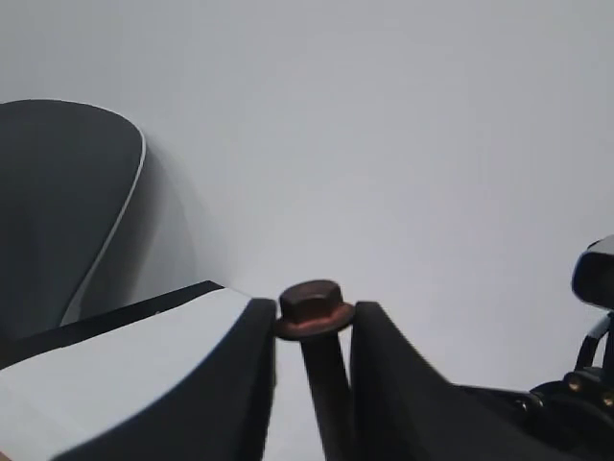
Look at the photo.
At what distance from the camera does the surface at column 582, row 313 appear?
around 553 millimetres

depth of the surface at column 526, row 104
around 550 millimetres

From this vantage point, how far off is the surface at column 494, row 31?
around 553 millimetres

